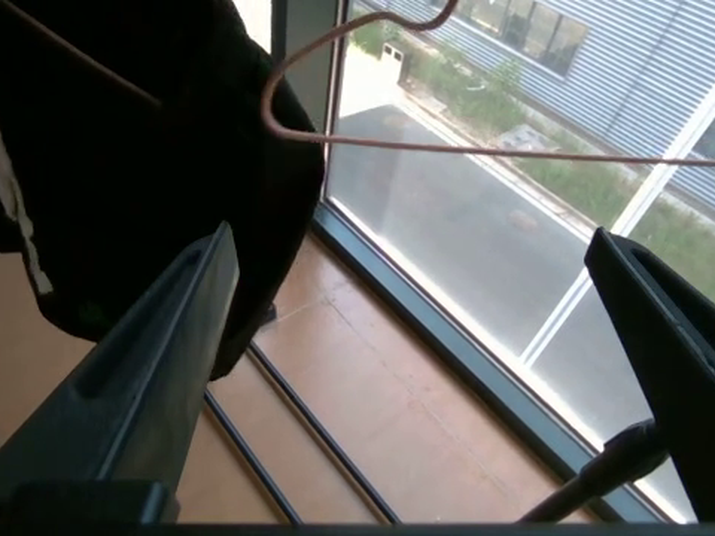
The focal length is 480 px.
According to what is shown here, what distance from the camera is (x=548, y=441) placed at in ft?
3.654

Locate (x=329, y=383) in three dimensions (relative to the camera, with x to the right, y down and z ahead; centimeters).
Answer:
(-6.6, 28.4, 118.0)

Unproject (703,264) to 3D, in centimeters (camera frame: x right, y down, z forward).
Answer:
(63.5, -0.7, 84.5)

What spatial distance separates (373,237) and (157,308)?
55.16 inches

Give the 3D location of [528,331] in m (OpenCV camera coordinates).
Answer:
(0.448, 0.167, 1.239)

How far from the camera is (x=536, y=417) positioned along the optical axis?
1.153 m

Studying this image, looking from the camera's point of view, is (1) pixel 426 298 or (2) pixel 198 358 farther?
(1) pixel 426 298

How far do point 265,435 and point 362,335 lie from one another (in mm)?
354

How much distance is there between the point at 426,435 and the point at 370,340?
28.5 cm

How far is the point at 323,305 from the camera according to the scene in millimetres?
1333

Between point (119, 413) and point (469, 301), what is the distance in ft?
4.342

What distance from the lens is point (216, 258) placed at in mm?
132

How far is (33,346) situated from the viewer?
1.172 meters

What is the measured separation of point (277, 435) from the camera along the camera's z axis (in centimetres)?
108.7

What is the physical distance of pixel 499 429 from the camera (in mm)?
1147

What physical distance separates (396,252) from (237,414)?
655mm

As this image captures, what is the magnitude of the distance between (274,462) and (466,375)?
515 mm

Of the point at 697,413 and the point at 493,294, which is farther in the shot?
the point at 493,294

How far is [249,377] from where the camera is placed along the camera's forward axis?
3.856 feet

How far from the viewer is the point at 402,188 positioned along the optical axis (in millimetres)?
1358
